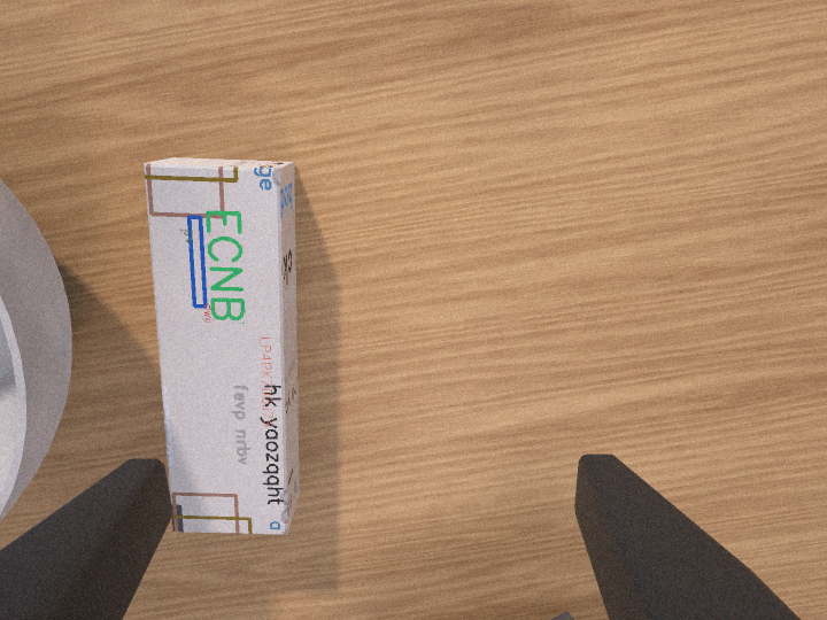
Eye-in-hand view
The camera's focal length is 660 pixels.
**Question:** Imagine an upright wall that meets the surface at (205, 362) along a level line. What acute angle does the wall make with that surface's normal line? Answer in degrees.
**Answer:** 0°.

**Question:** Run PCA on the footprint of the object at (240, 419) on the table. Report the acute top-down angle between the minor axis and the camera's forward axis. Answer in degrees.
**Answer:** 88°.

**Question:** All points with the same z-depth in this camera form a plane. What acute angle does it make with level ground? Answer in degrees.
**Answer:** 17°.

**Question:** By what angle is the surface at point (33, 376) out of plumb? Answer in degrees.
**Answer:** 2°.

